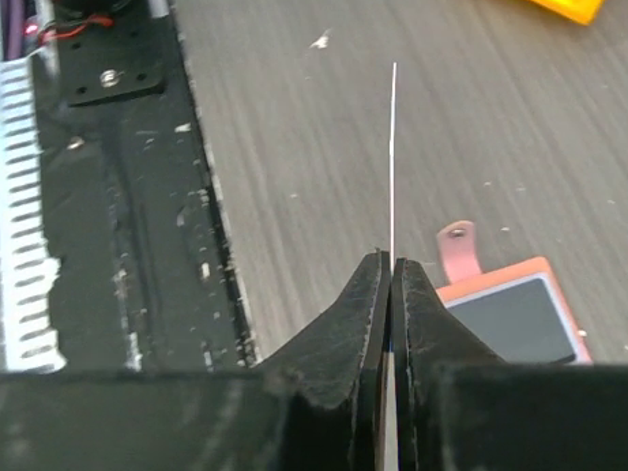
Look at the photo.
Input: In terms of distance to the camera, which is greater: point (431, 297) or point (305, 221)? Answer in a sentence.
Output: Of point (431, 297) and point (305, 221), the one farther from the camera is point (305, 221).
Input: In terms of distance to the camera, which is greater: point (363, 19) or point (333, 291)? Answer in a sentence.
Output: Of point (363, 19) and point (333, 291), the one farther from the camera is point (363, 19).
Input: Point (431, 297) and point (333, 291): distance? Roughly is fine. Answer in a sentence.
Output: Measured point to point, point (431, 297) and point (333, 291) are 260 millimetres apart.
Input: 1000 millimetres: is point (247, 180) farther than that from the camera?
Output: no
Input: Give me the depth of point (314, 157). Roughly is fine. Answer in a sentence.
Output: The range from the camera to point (314, 157) is 406 millimetres.
Input: Estimate how far from the lens point (346, 104) is. Roughly is fine. Answer in a sentence.
Output: In camera coordinates, point (346, 104) has a depth of 421 millimetres.
